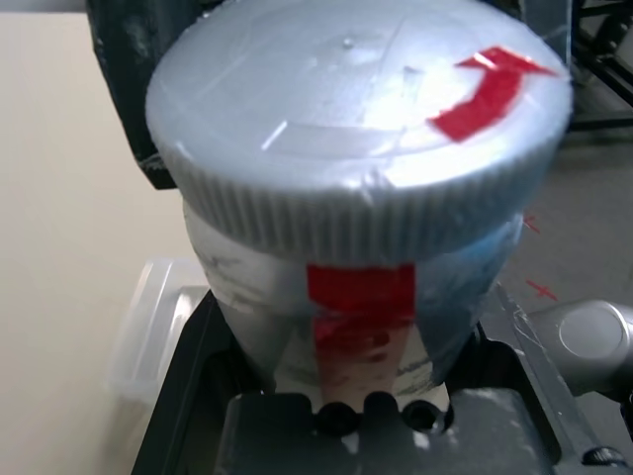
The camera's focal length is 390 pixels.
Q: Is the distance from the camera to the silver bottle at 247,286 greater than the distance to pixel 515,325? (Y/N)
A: N
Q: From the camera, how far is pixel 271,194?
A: roughly 0.045 metres
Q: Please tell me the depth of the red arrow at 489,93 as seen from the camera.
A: roughly 0.050 metres
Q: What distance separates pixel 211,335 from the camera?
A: roughly 0.086 metres
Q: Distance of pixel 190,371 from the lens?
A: roughly 0.078 metres
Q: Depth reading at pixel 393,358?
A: roughly 0.070 metres
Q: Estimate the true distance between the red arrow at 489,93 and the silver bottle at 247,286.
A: roughly 0.044 metres
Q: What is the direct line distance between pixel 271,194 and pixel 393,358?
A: roughly 0.041 metres
